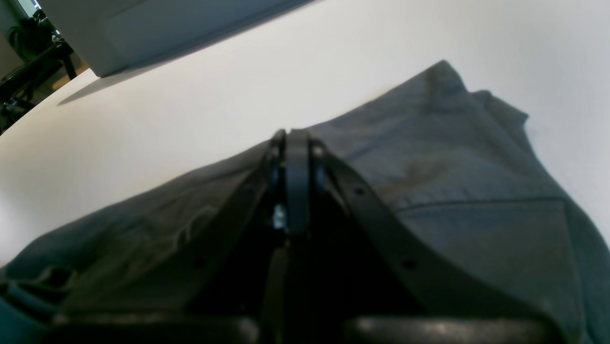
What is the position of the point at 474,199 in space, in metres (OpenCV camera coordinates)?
(0.089, 0.014, 0.145)

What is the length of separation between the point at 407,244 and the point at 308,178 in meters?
0.046

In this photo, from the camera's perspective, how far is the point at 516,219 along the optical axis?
137mm

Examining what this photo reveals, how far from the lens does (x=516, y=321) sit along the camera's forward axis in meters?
0.039

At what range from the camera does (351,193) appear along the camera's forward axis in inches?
3.33

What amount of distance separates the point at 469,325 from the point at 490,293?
0.71 inches

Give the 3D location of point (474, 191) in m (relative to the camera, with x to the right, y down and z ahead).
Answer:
(0.090, 0.010, 0.147)

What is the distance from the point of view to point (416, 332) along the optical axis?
0.125 feet

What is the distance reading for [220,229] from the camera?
69mm

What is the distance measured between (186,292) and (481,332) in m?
0.047

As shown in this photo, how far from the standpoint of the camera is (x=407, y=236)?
66 mm

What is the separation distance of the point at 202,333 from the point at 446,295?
4.2 cm

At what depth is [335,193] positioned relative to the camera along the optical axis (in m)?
0.089

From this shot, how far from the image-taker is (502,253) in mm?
130

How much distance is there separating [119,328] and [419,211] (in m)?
0.142

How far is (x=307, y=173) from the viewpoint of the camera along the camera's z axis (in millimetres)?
102

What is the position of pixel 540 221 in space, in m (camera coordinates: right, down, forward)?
(0.113, 0.024, 0.133)
